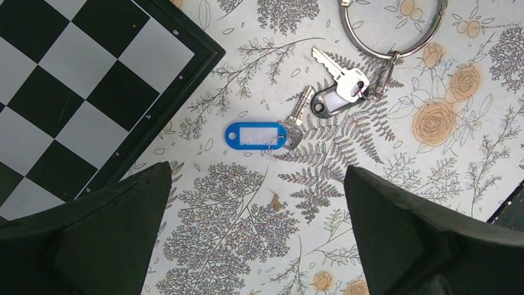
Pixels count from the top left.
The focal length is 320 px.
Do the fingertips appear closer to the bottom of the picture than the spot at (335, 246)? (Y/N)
N.

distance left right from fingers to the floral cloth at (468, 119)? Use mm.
Around 183 mm to the right.

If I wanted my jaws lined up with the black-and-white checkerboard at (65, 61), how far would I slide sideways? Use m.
For the black-and-white checkerboard at (65, 61): 0.124 m to the left.

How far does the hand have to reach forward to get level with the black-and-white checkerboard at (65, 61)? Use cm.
About 8.7 cm along the axis.

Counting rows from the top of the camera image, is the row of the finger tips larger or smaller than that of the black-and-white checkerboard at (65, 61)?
The row number is larger for the finger tips.

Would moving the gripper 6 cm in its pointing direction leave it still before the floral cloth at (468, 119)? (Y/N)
Y

